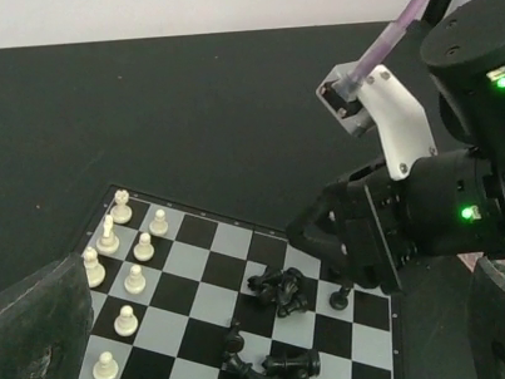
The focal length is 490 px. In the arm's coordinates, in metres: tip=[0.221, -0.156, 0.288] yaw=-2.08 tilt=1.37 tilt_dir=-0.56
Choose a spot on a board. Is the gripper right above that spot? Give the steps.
Board: pixel (204, 260)
Going straight down, the gripper lands: below the image
Offset right in the image ≈ -0.003 m
Offset up in the image ≈ 0.198 m
Image right, in the arm's axes = (cos(yaw), sin(yaw)) = (cos(-2.08), sin(-2.08)) = (-0.487, -0.873)
Image up, in the arm's axes = (-sin(yaw), cos(yaw)) = (0.873, -0.487)
Move = offset right * image right + offset up * image up = -0.003 * (-0.487, -0.873) + 0.198 * (0.873, -0.487) = (0.174, -0.094) m
Target = tip + move = (0.221, -0.156) + (0.174, -0.094) = (0.395, -0.250) m
Length of the move = sqrt(0.174^2 + (-0.094)^2) = 0.198 m
Lined up (within 0.02 m)? 0.198 >= 0.02, so no
